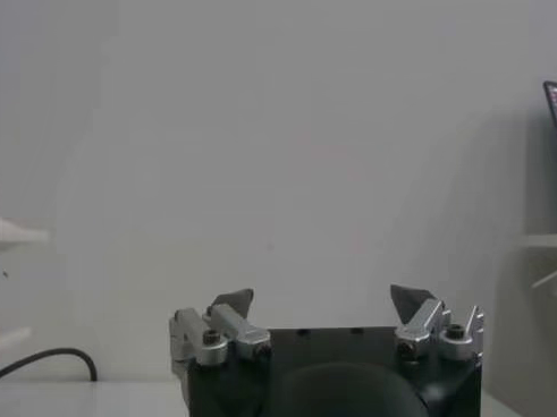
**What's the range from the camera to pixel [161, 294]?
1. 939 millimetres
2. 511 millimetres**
2

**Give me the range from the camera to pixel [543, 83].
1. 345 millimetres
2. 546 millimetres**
2

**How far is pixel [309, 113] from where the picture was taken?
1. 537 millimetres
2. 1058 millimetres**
1

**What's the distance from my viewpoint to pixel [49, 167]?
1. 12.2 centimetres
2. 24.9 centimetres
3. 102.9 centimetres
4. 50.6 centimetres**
4

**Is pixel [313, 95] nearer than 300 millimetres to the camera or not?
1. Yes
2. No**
2

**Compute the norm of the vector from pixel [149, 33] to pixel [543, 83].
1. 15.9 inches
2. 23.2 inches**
2

